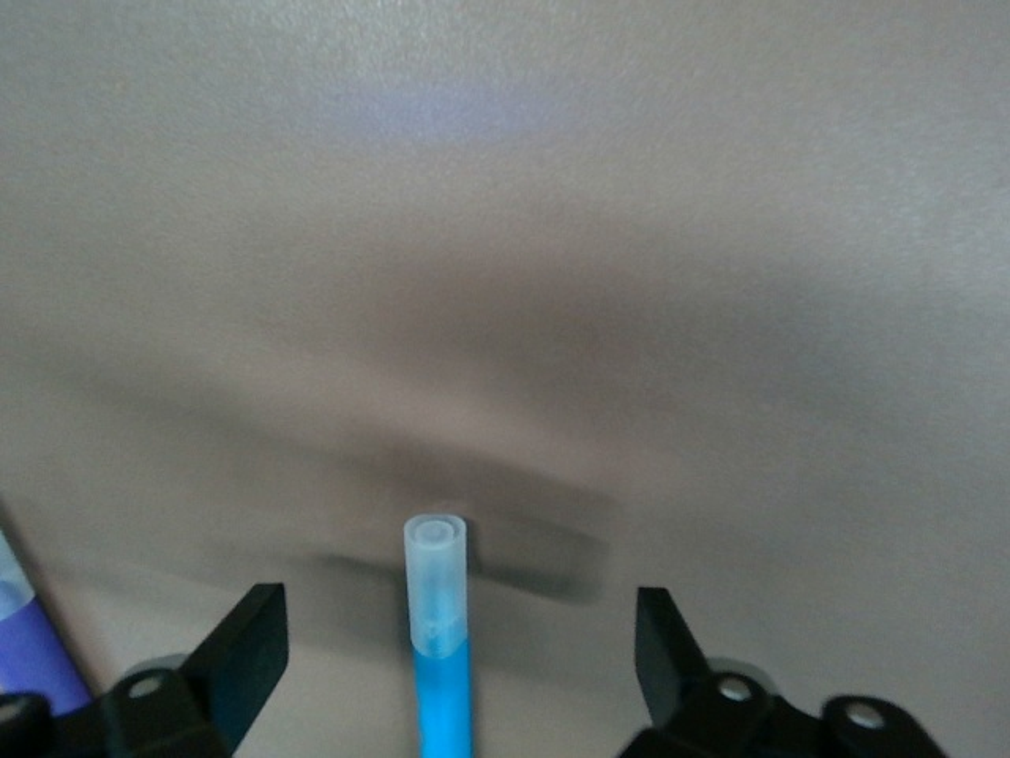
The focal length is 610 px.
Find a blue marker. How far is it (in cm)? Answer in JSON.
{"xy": [433, 537], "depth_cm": 15.4}
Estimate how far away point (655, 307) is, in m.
0.138
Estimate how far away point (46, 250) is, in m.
0.137
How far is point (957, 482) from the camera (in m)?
0.151
